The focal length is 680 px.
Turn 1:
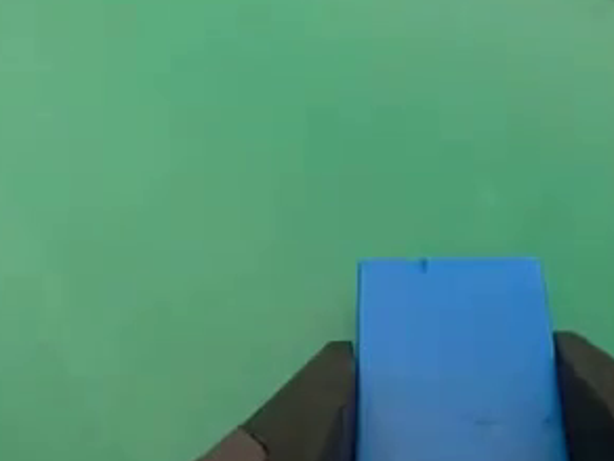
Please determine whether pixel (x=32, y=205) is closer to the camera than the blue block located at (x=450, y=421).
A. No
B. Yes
A
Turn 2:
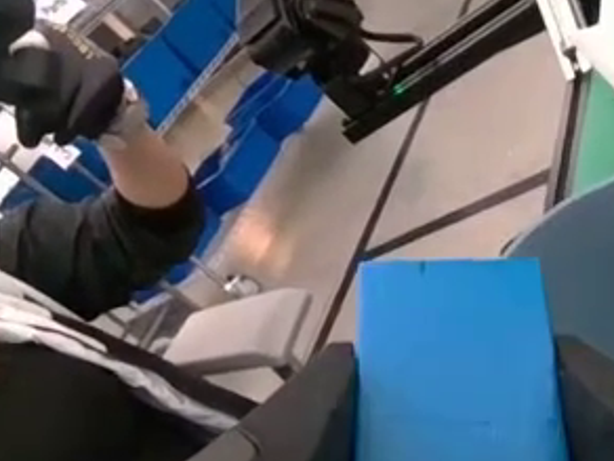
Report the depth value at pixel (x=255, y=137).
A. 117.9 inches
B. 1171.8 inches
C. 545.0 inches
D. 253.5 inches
A
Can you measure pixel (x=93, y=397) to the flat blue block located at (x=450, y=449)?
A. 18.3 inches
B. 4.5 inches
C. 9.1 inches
A
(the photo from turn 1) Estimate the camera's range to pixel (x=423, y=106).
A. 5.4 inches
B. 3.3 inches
A
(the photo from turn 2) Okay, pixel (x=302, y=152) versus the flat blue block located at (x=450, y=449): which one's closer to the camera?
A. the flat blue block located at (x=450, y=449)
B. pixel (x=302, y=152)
A
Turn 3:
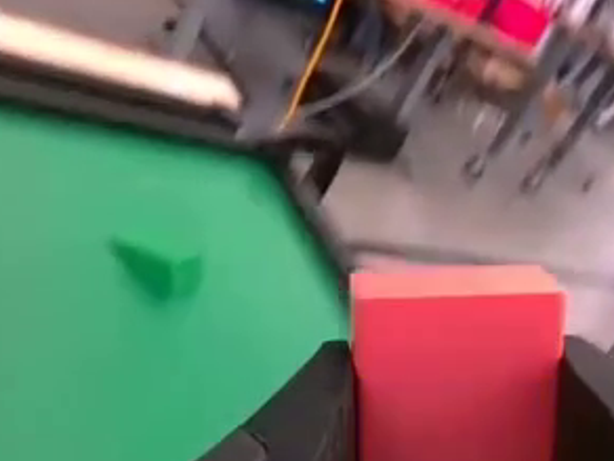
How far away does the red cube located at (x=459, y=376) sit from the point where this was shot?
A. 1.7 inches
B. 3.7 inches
B
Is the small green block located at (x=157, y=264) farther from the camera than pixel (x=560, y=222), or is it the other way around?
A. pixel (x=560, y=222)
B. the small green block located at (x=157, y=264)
A
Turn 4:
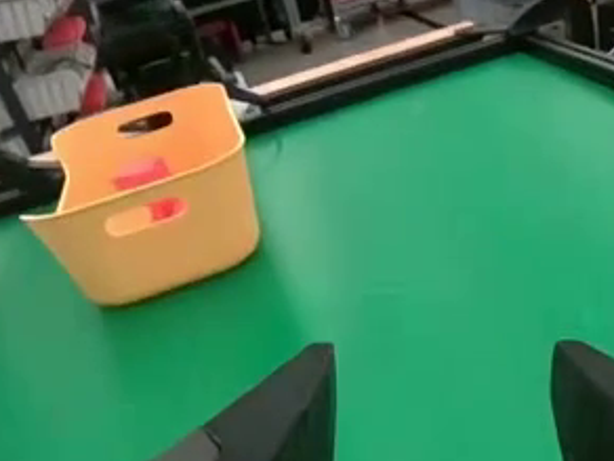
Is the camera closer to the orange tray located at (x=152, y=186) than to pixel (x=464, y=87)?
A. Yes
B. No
A
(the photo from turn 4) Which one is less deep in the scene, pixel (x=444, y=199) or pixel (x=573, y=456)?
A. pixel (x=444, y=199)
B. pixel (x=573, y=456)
B
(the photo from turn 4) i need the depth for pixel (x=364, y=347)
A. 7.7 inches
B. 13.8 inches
B
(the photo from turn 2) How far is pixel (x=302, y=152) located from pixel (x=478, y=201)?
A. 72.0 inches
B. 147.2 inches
A
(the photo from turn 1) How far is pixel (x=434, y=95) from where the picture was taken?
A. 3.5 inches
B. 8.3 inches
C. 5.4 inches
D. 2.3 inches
C
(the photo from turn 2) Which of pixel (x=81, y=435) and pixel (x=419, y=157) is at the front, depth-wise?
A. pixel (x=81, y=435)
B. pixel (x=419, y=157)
A
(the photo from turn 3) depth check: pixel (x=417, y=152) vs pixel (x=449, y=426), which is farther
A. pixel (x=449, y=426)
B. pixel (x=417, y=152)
B
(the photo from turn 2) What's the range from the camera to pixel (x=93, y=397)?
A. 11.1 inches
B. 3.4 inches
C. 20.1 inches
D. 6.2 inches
C
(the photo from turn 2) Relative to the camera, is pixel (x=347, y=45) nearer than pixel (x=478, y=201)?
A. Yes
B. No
A
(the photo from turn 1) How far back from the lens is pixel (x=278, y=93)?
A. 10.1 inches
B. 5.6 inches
B
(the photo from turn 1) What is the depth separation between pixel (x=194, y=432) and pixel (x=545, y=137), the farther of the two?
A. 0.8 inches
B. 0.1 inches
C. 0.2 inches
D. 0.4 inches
A
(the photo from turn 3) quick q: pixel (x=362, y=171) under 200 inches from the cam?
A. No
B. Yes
B
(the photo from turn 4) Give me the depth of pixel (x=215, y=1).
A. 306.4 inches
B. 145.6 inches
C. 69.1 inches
B
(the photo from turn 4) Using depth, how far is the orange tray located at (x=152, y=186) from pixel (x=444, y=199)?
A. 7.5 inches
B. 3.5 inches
A
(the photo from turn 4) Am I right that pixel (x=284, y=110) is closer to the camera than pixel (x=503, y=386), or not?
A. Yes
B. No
B
